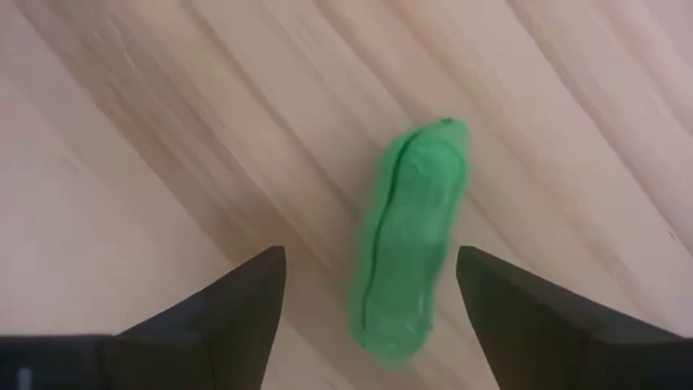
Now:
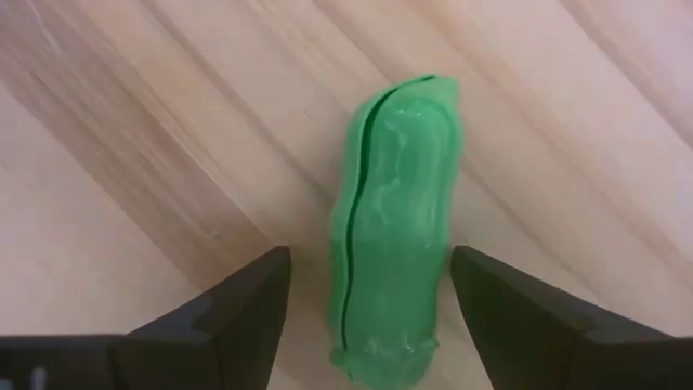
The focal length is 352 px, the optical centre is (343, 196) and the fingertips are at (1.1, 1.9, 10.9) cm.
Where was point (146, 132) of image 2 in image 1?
[204, 141]
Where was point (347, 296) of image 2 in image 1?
[367, 287]
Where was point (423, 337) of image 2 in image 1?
[423, 322]
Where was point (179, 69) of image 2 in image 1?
[235, 92]
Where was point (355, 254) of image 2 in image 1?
[378, 257]
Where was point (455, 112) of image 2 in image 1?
[464, 151]
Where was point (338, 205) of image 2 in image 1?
[366, 218]
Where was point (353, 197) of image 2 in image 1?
[380, 214]
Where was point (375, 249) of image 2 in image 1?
[393, 253]
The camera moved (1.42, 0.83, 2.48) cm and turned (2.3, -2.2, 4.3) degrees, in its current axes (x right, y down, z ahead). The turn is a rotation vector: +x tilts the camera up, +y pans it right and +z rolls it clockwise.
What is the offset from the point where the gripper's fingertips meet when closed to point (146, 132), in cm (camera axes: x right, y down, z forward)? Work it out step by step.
Same point in image 1: (204, 141)
Lens distortion: small
Corrected for the turn = (204, 141) rotated by (-2.3, 2.2, -4.3) degrees = (217, 166)
Shift in x = 217 - 146 = 71 px
Pixels from centre = 217 - 343 = -126 px
Depth = (focal length * move right - pixels from centre * move ahead) / shift = (352 * 1.42 - (-126) * 2.48) / 71 = (499.84 - (-312.48)) / 71 = 812.32 / 71 = 11.4 cm
Right of the camera = (x - centre x) * depth / focal length = (146 - 343) * 11.4 / 352 = -6.4 cm
Down from the camera = (y - centre y) * depth / focal length = (132 - 196) * 11.4 / 352 = -2.1 cm
Offset = (right, down, depth) - fingertips = (-6.4, -2.1, 11.4) - (1.1, 1.9, 10.9) = (-7.5, -4.0, 0.5) cm
Would the fingertips close on that exact spot? no
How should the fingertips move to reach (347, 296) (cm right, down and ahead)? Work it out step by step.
Same point in image 1: (367, 287)
Lens distortion: small
Corrected for the turn = (367, 287) rotated by (-2.3, 2.2, -4.3) degrees = (388, 300)
Shift in x = 388 - 347 = 41 px
Pixels from centre = 388 - 343 = 45 px
Depth = (focal length * move right - pixels from centre * move ahead) / shift = (352 * 1.42 - 45 * 2.48) / 41 = (499.84 - 111.6) / 41 = 388.24 / 41 = 9.5 cm
Right of the camera = (x - centre x) * depth / focal length = (347 - 343) * 9.5 / 352 = 0.1 cm
Down from the camera = (y - centre y) * depth / focal length = (296 - 196) * 9.5 / 352 = 2.7 cm
Offset = (right, down, depth) - fingertips = (0.1, 2.7, 9.5) - (1.1, 1.9, 10.9) = (-1.0, 0.8, -1.4) cm
Would the fingertips close on that exact spot? yes
